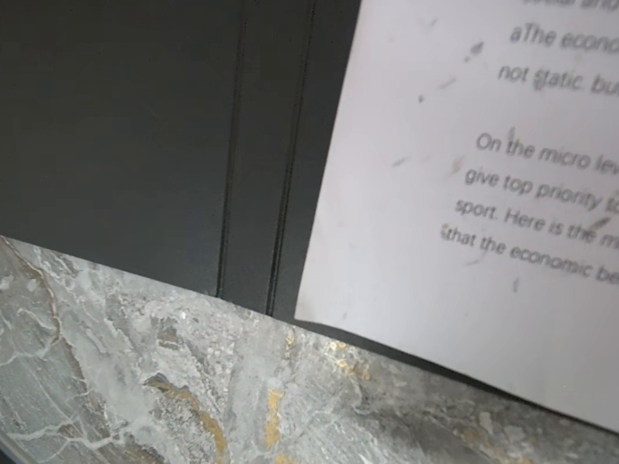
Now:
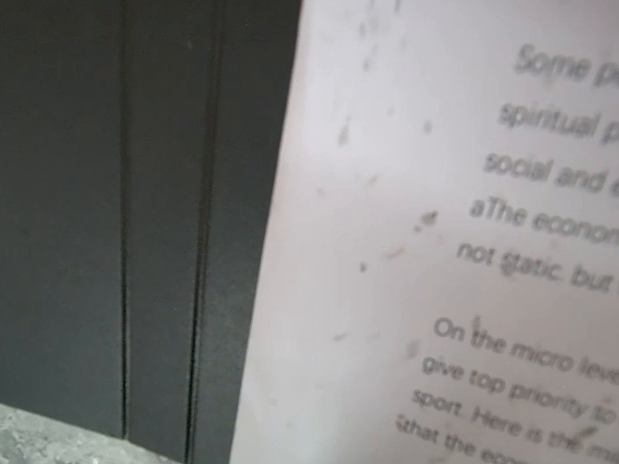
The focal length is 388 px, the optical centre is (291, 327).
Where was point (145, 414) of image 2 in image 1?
[232, 257]
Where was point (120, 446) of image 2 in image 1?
[205, 298]
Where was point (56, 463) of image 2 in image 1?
[151, 320]
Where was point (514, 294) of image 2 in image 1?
[544, 107]
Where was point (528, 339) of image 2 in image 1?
[553, 145]
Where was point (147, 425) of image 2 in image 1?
[232, 267]
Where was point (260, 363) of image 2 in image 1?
[330, 198]
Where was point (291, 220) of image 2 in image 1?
[365, 67]
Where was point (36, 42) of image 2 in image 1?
out of view
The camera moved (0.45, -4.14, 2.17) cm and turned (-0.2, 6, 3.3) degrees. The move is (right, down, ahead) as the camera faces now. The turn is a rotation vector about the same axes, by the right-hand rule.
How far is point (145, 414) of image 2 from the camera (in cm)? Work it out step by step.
In image 1: (232, 257)
Lens distortion: small
Without the rotation = (232, 257) rotated by (0.2, -6, -3.3) degrees = (185, 259)
Shift in y = 259 - 414 = -155 px
Pixels from centre = 259 - 327 = -68 px
Depth = (focal length * move down - pixels from centre * move ahead) / shift = (388 * (-4.14) - (-68) * 2.17) / (-155) = (-1606.32 - (-147.56)) / (-155) = -1458.76 / (-155) = 9.4 cm
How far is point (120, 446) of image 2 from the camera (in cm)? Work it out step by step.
In image 1: (205, 298)
Lens distortion: small, but non-square pixels can throw off triangulation
Estimated depth: about 11.1 cm
